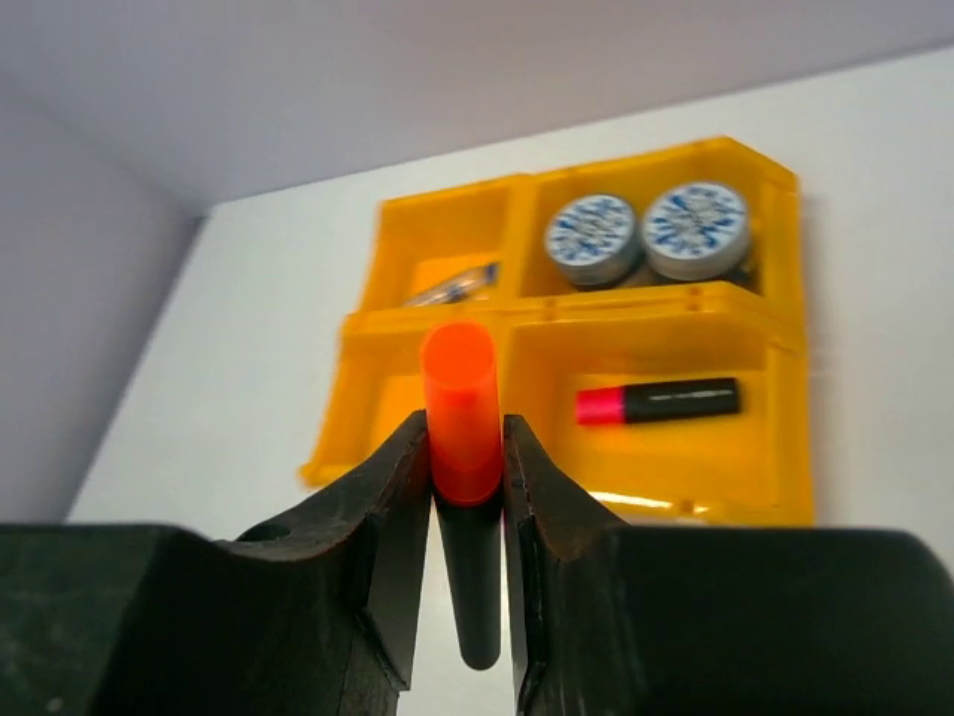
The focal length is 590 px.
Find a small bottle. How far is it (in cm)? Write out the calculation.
Pixel: (696, 239)
Opposite edges: (643, 229), (748, 234)
Size in the image = √((748 - 643)² + (234 - 229)²) = 105 px
True size ≈ 6.2 cm
Depth = focal length · true size / size in the image = 590 · 6.2 / 105 = 34.8 cm
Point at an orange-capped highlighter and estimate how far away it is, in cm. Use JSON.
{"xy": [458, 358], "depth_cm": 11.4}
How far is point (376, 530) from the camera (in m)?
0.084
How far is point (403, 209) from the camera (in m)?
0.494
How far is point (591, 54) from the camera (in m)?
0.478
